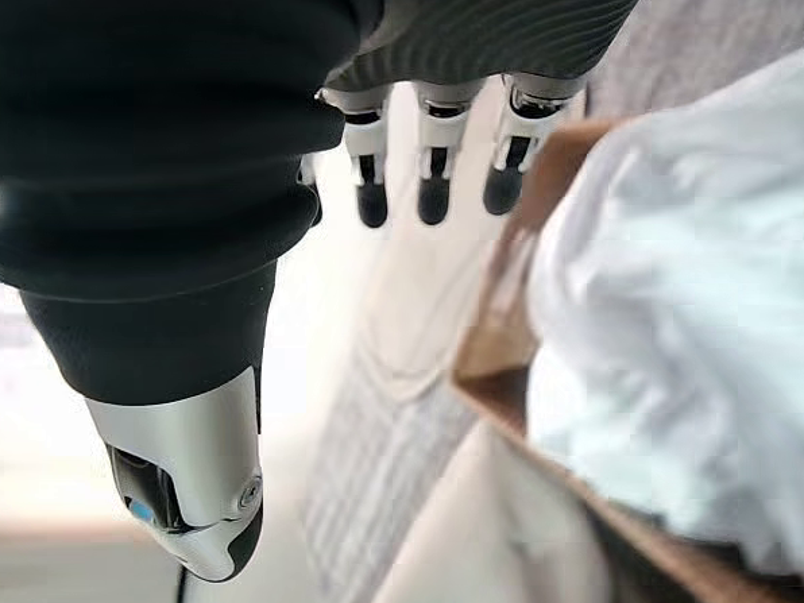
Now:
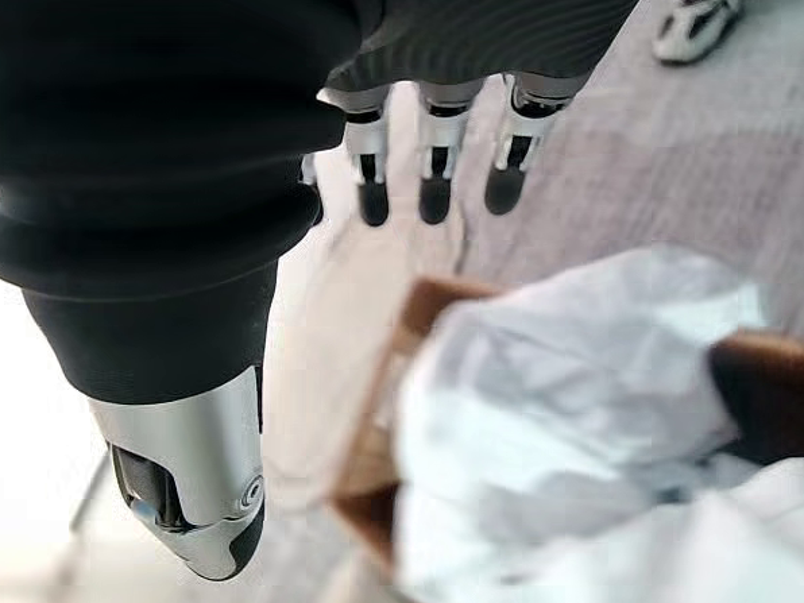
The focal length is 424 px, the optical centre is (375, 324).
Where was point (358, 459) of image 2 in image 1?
[476, 342]
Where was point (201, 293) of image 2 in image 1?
on the gripper
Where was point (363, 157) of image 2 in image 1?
on the gripper
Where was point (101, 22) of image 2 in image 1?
on the gripper
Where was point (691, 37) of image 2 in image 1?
out of view
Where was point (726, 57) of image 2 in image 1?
out of view
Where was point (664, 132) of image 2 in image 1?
out of view
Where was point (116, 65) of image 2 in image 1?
on the gripper
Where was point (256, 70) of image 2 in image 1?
on the gripper
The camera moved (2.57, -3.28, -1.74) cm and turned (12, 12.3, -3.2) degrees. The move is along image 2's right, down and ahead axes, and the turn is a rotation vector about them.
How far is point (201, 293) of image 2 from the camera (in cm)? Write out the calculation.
Same point in image 1: it moves with the camera, so can't triangulate
Depth by eye ≈ 6.1 cm
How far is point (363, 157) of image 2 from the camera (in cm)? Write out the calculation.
Same point in image 1: it moves with the camera, so can't triangulate
Depth by eye ≈ 14.0 cm
